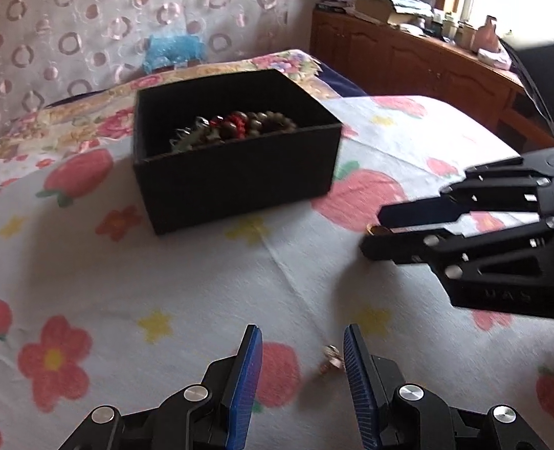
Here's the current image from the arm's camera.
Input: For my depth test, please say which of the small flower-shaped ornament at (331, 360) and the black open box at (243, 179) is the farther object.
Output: The black open box.
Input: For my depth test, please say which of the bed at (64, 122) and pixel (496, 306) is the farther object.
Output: The bed at (64, 122).
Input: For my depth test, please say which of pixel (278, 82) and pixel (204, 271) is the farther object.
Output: Pixel (278, 82).
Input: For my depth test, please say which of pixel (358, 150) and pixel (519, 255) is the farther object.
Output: Pixel (358, 150).
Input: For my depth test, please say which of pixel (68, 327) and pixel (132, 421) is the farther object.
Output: Pixel (68, 327).
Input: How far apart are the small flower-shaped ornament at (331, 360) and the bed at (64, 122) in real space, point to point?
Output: 125.9 cm.
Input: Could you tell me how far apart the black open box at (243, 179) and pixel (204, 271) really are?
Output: 5.9 cm.
